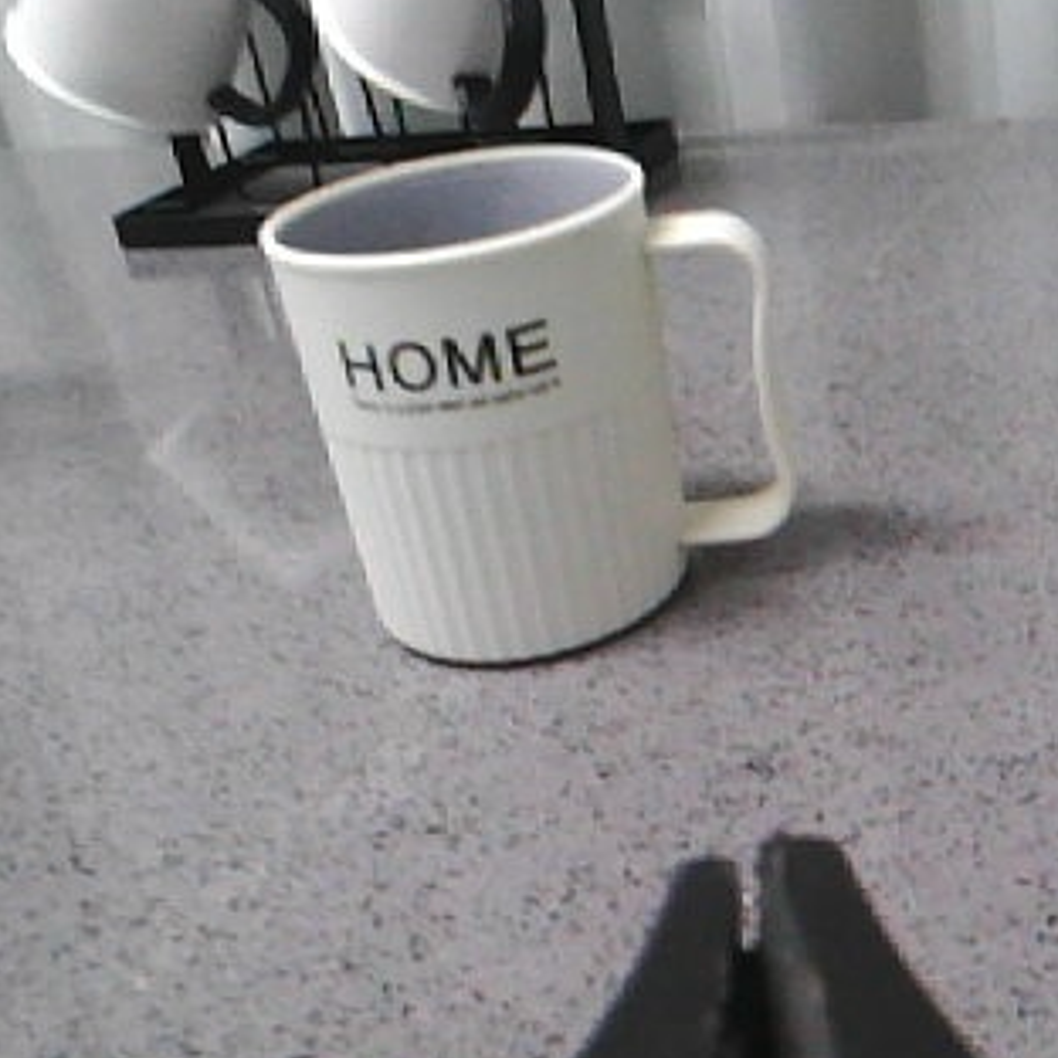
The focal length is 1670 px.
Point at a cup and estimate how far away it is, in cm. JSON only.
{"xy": [469, 300], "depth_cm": 32.7}
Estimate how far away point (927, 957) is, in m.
0.27
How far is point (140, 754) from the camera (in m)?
0.36
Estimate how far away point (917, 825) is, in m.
0.30
